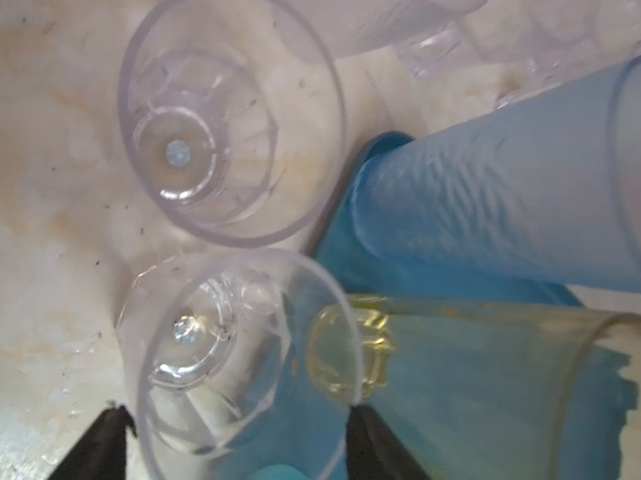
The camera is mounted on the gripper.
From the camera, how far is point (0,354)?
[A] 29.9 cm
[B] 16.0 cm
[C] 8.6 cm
[B]

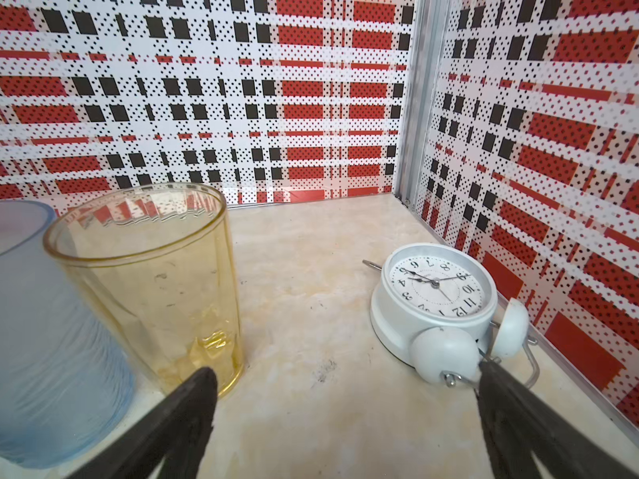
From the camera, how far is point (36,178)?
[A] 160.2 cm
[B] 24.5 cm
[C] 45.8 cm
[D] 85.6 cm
[C]

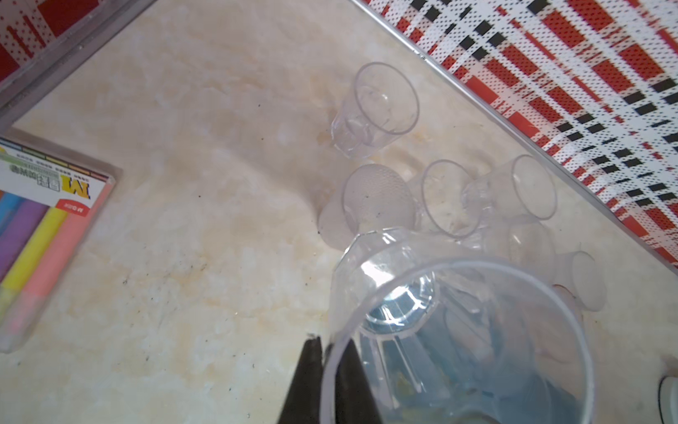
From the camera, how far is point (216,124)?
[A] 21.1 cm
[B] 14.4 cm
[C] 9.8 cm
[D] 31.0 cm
[D]

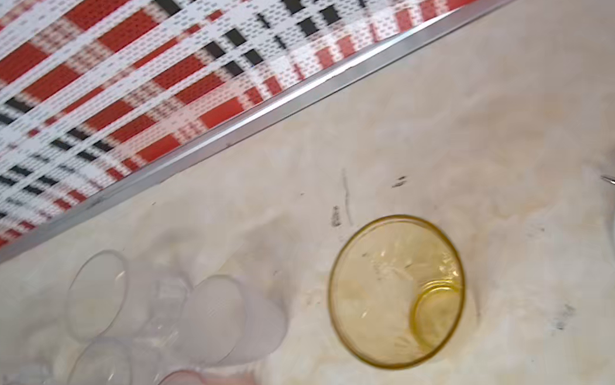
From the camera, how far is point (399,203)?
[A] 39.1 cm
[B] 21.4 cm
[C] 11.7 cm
[A]

